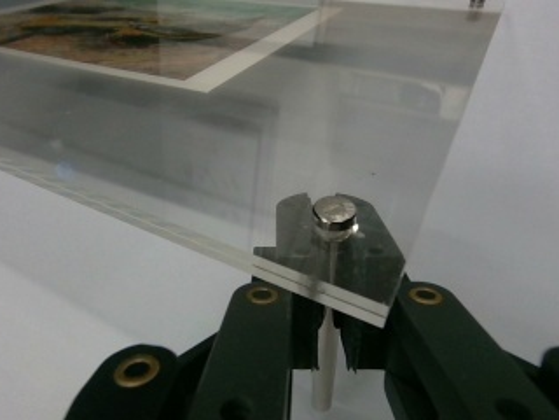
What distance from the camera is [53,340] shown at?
0.443ft

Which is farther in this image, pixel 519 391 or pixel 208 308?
pixel 208 308

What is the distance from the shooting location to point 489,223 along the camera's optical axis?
0.135 metres

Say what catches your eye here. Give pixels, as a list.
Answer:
- panel (338, 105)

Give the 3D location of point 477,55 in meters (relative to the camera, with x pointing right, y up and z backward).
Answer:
(0.103, 0.080, -0.194)

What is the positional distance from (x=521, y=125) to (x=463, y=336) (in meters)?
0.137

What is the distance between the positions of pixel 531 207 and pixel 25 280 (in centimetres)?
19.7

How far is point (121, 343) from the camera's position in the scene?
0.130 metres

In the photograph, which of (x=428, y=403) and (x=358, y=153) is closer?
(x=428, y=403)

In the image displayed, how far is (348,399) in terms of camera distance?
8.8 centimetres

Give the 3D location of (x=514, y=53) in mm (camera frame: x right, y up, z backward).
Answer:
(120, 80, -190)

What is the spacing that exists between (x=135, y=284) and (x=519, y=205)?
14.6cm

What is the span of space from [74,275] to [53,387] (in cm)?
4.2

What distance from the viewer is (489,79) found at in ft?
0.595

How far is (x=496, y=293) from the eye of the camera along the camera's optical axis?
4.73 inches

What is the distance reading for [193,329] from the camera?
12.9 cm

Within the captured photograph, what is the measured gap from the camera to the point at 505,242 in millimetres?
130

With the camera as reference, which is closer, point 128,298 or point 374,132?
point 128,298
